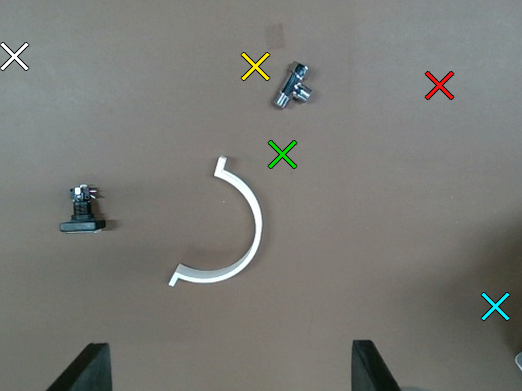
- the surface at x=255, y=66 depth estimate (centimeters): 52.4
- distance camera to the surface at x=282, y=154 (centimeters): 54.6
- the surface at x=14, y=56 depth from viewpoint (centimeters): 53.2
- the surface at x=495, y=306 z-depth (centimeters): 57.9
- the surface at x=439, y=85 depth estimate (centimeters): 52.1
